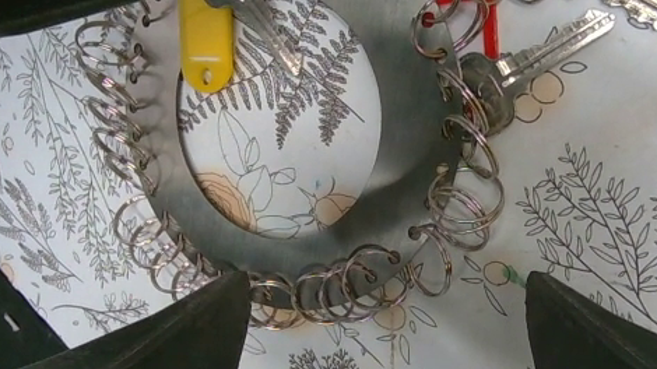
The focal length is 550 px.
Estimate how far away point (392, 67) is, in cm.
17.3
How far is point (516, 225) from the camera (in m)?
0.169
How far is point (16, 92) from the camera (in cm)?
24.7
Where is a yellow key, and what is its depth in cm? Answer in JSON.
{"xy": [204, 27], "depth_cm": 19.2}
